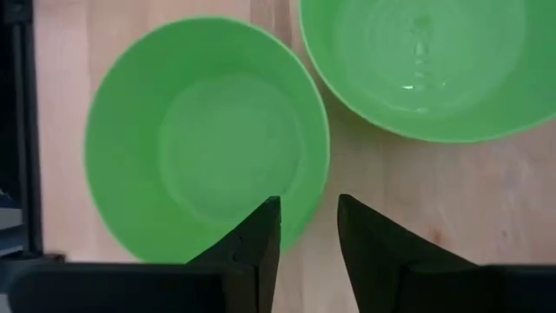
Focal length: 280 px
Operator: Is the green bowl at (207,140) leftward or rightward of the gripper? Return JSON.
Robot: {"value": "left"}
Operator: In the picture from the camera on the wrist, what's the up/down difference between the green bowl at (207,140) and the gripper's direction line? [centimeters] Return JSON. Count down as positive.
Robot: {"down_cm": -1}
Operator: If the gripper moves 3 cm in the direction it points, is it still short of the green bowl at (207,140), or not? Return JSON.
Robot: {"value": true}
